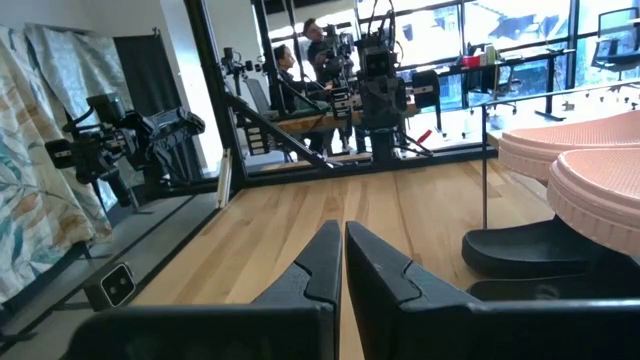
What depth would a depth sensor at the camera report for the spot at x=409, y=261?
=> 7.6 centimetres
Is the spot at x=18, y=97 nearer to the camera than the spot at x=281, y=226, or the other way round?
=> The spot at x=281, y=226
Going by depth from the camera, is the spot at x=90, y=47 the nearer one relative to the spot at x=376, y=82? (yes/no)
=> No
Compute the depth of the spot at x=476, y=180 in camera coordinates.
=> 61.1 centimetres
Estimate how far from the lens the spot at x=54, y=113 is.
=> 258.3 centimetres
